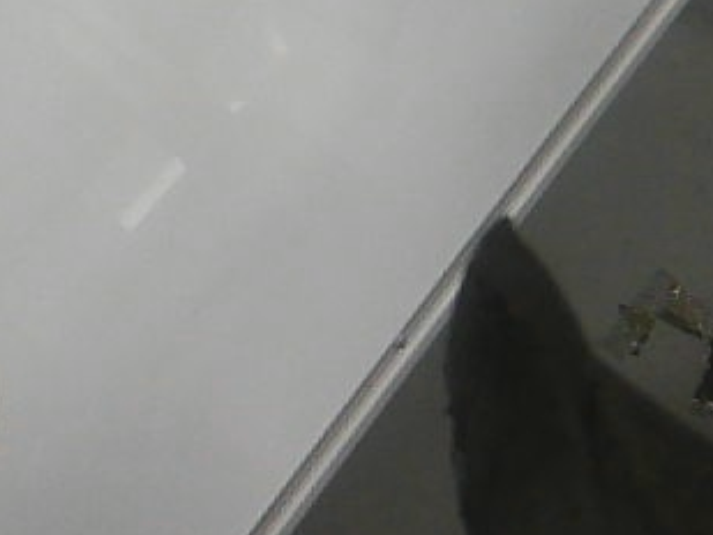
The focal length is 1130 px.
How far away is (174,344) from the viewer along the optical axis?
399 millimetres

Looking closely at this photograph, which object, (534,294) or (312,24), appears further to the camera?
(312,24)

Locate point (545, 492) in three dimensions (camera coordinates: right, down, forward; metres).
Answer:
(0.015, 0.018, 0.100)

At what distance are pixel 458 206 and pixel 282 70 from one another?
112mm

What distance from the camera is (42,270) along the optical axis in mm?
355

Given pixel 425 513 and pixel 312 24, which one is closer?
pixel 312 24

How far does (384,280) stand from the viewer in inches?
17.86

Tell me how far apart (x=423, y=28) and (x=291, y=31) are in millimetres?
61

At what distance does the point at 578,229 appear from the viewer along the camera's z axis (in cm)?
121.8

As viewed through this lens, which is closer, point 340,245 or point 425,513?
point 340,245

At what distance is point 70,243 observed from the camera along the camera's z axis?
35.8 cm

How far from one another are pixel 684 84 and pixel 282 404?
0.93m

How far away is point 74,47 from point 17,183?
4.6 centimetres

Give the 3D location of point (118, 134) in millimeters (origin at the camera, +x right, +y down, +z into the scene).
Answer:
(-76, -42, 355)

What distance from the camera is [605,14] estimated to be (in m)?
0.48

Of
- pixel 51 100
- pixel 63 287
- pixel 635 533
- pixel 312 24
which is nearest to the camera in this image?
pixel 635 533

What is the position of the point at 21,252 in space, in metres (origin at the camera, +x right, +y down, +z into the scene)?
(-0.104, -0.004, 0.348)

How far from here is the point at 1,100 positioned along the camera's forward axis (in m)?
0.33

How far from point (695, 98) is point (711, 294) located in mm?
210

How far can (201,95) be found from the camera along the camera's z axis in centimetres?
36.9

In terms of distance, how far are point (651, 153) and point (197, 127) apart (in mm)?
936

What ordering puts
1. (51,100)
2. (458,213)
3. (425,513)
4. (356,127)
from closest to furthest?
1. (51,100)
2. (356,127)
3. (458,213)
4. (425,513)

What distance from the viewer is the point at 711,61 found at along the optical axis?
4.114 feet
